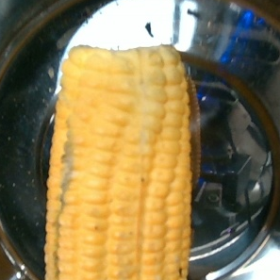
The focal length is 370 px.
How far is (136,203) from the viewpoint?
11.5 cm

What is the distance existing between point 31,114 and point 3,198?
0.165ft

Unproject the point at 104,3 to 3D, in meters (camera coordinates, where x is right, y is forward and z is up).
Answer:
(-0.018, 0.191, 0.070)

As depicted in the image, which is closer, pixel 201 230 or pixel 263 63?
pixel 263 63

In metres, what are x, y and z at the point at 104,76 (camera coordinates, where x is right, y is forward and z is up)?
(-0.011, 0.114, 0.019)

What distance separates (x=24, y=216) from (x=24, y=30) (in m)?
0.101

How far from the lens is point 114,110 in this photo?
0.373 ft

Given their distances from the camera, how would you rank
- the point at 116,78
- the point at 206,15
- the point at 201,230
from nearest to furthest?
the point at 116,78, the point at 206,15, the point at 201,230

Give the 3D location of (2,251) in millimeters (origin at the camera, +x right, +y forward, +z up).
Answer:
(-78, 203, -63)

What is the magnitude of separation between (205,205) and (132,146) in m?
0.106

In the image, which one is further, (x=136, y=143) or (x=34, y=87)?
(x=34, y=87)

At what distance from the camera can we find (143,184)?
0.379 feet

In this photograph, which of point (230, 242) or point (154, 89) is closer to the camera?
point (154, 89)

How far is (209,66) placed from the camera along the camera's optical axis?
0.193m

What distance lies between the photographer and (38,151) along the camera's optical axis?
205 millimetres

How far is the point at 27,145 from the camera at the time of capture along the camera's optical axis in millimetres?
204

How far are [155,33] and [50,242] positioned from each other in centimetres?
12.2

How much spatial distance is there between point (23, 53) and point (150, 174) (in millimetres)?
114

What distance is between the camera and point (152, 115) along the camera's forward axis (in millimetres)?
116

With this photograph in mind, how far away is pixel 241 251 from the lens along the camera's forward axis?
0.206 metres

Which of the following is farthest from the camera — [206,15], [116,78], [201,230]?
[201,230]

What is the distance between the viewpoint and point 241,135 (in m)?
0.198
